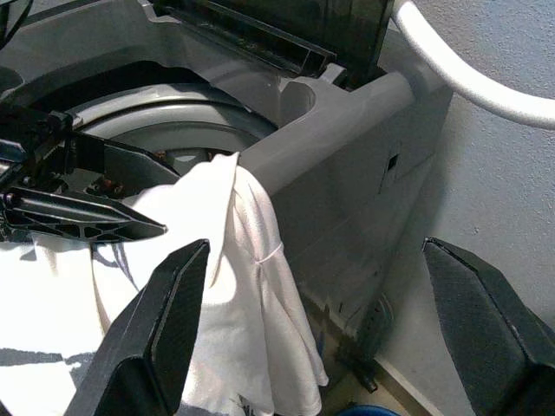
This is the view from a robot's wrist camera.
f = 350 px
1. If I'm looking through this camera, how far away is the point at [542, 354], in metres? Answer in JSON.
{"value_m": 0.065}
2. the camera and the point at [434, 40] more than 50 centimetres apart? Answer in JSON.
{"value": false}
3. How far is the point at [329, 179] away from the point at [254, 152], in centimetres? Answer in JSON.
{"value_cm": 6.6}
